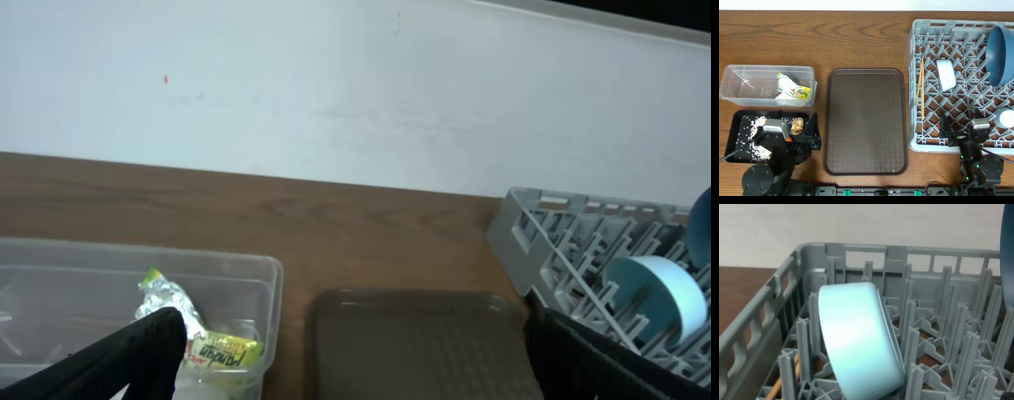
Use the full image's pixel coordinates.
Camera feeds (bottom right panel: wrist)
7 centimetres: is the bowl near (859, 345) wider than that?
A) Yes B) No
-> B
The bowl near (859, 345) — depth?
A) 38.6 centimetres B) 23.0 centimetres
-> B
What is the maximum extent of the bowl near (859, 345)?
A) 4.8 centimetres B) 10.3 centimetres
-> B
